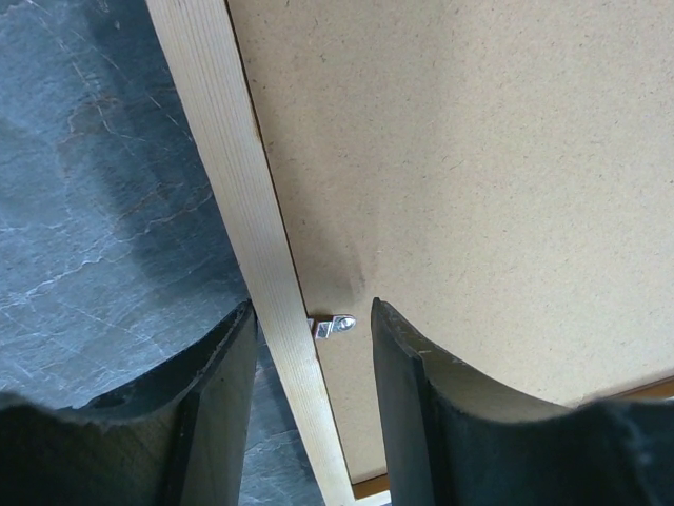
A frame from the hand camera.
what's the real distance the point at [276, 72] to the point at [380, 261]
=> Around 0.074 metres.
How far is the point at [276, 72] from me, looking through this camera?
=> Around 0.115 metres.
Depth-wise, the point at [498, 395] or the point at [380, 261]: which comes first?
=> The point at [498, 395].
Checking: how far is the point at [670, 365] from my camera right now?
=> Around 0.249 metres.
